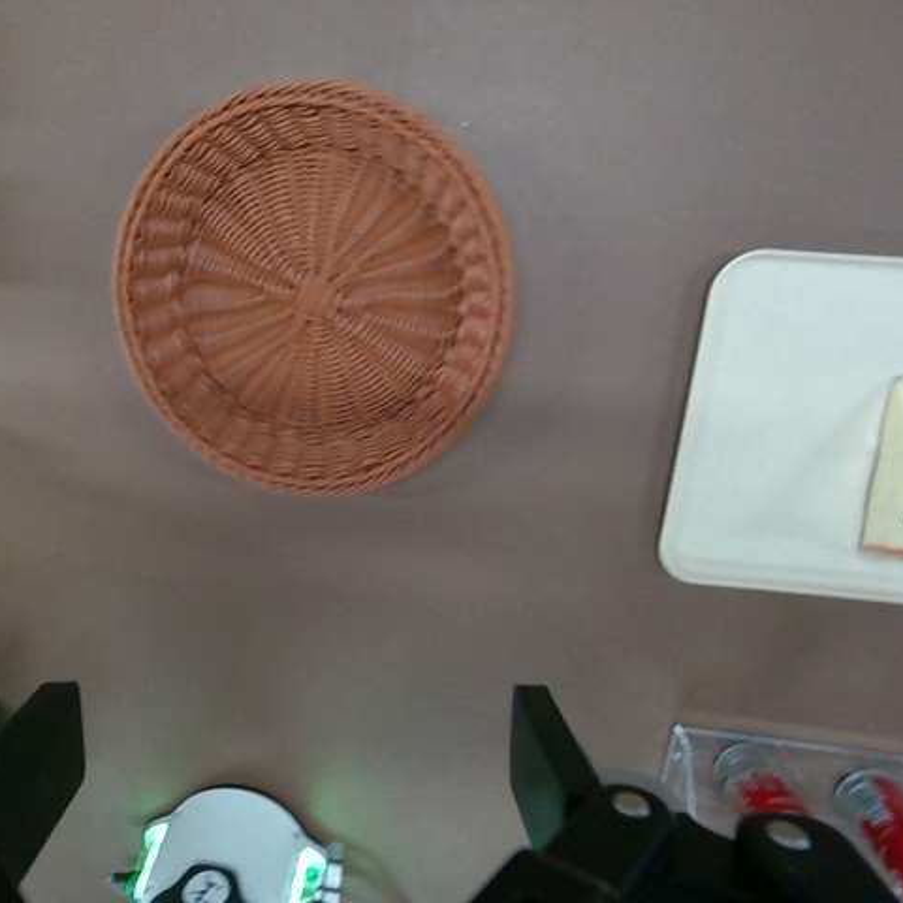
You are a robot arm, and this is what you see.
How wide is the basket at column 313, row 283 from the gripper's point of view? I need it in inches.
It measures about 11.5 in.
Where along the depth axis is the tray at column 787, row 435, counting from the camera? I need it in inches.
The camera is 22.2 in from the tray at column 787, row 435.
